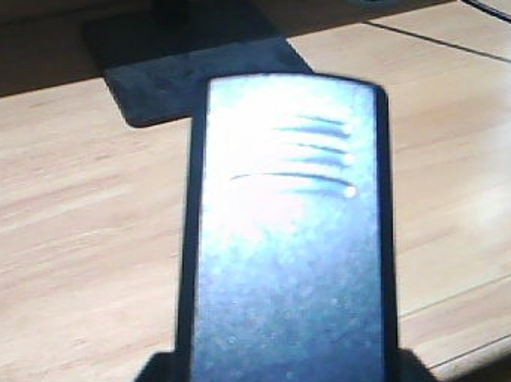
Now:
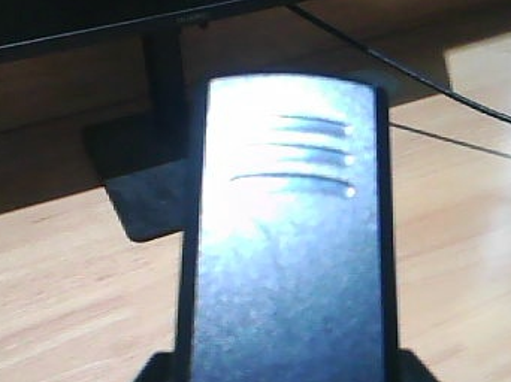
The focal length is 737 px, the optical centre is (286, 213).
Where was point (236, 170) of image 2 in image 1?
moved
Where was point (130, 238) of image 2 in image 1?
[129, 123]
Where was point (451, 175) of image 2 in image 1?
[453, 76]
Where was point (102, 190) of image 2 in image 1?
[101, 79]
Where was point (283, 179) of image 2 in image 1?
moved
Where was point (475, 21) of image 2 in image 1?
out of view
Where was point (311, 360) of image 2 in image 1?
moved
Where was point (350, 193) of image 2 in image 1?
moved
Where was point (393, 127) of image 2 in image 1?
[396, 32]
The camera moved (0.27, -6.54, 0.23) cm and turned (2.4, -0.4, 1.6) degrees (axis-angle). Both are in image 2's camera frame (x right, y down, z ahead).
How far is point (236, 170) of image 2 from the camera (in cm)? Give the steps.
Match in image 1: it moved, so can't triangulate
Depth: about 10.8 cm
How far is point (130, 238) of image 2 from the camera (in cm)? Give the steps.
Match in image 1: (129, 123)
Lens distortion: small
Without the rotation = (129, 123) rotated by (-2.4, 0.4, -1.6) degrees = (133, 159)
Parallax in y = 159 - 238 = -79 px
Pixels from centre = 159 - 213 = -54 px
Depth = (focal length * move down - pixels from centre * move ahead) / parallax = (737 * (-6.54) - (-54) * 0.23) / (-79) = (-4819.98 - (-12.42)) / (-79) = -4807.56 / (-79) = 60.9 cm
